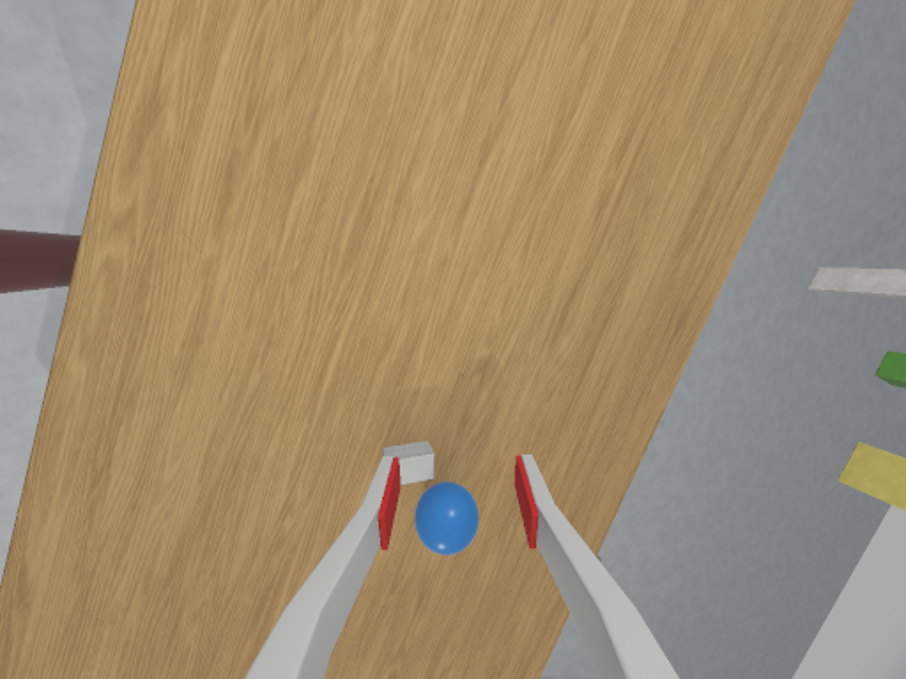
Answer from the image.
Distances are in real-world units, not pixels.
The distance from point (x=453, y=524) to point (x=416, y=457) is 7.1 centimeters.
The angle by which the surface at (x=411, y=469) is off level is 0°.
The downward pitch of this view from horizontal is 67°.
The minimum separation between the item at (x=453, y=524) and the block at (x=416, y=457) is 1.2 centimeters.
